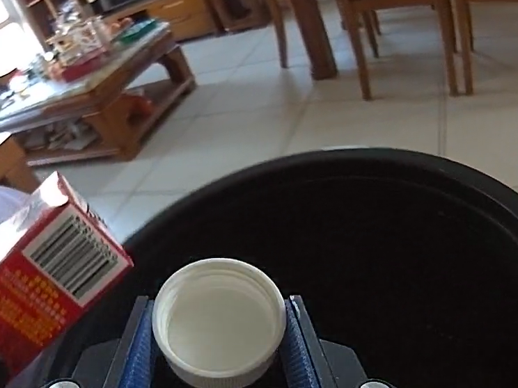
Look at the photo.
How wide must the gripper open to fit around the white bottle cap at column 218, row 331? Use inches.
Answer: Approx. 1.4 inches
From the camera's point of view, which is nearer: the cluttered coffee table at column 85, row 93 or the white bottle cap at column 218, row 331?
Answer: The white bottle cap
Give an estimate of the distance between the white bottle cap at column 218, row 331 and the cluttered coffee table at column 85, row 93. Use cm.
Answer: Approx. 197.9 centimeters
